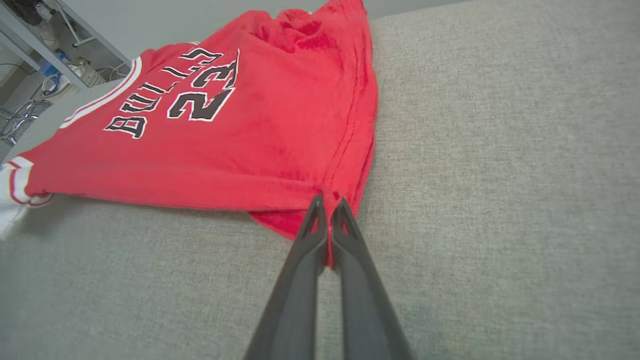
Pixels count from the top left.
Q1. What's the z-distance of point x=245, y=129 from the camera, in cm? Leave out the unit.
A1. 19

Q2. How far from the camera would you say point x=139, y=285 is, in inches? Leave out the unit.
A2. 7

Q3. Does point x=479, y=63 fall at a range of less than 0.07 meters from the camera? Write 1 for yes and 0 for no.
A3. 0

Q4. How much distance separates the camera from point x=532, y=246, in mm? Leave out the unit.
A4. 116

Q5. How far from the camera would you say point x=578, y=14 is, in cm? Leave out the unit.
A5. 17

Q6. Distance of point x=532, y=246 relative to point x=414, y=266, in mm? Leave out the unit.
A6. 57

